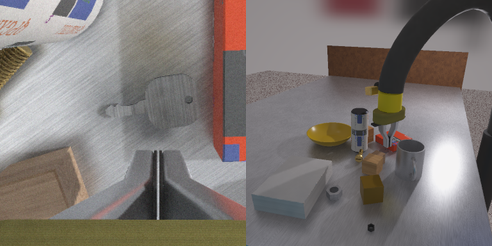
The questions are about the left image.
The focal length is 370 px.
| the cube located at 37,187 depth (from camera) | 0.16 metres |
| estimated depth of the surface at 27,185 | 0.16 metres |
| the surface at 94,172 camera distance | 0.19 metres |
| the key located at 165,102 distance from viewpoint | 0.18 metres |
